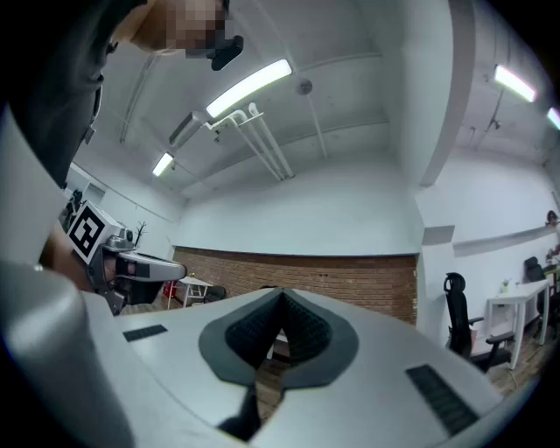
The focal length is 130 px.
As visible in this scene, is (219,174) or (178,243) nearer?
(219,174)

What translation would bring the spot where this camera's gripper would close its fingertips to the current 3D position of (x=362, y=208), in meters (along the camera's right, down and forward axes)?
(1.007, -0.234, 1.368)

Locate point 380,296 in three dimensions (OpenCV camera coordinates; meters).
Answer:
(1.053, 0.778, 1.110)

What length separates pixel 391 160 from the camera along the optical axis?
1511 millimetres

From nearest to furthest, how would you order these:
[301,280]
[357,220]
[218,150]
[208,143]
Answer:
[357,220] → [301,280] → [208,143] → [218,150]

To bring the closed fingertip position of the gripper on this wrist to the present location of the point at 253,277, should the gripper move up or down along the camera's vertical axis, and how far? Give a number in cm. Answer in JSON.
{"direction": "down", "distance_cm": 77.7}

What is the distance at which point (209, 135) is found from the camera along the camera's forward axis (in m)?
1.616

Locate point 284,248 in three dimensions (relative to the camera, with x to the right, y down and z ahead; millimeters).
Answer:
(44, 330, 1738)

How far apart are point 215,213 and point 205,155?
51.10 inches

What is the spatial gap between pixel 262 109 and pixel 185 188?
339.6 cm

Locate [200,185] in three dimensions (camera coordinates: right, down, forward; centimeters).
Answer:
(-226.9, -107.9, 330.5)

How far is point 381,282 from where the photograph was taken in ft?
3.827

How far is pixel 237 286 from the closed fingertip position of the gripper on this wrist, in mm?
2210

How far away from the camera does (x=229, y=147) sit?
84.77 inches

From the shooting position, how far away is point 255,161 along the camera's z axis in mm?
2407

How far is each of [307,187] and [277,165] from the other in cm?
64.4

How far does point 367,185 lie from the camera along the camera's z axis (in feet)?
5.127

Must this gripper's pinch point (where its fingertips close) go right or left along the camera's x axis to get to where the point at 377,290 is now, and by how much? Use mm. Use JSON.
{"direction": "right", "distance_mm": 1040}

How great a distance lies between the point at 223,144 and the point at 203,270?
2543mm

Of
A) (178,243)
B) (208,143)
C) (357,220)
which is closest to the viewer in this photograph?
(357,220)

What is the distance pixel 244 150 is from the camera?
2.219 meters

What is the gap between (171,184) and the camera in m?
3.371

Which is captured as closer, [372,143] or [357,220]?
[357,220]

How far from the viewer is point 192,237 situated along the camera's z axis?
3001 millimetres

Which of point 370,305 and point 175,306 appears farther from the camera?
point 175,306

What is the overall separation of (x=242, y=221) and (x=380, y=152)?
8.492ft

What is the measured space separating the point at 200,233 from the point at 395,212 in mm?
3642
